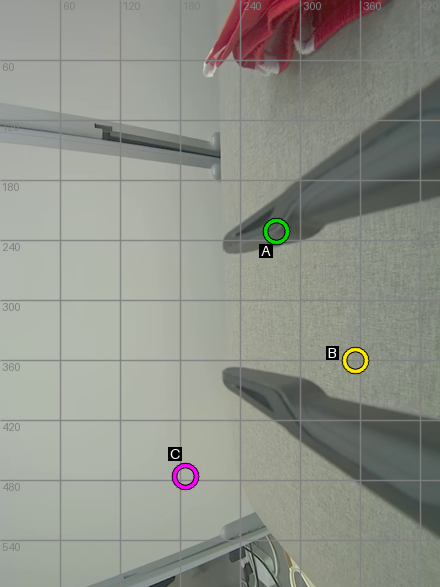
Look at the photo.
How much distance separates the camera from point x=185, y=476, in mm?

732

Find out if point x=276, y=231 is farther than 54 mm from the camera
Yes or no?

Yes.

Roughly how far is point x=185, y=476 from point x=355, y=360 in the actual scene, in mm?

671

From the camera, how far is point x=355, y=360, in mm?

235

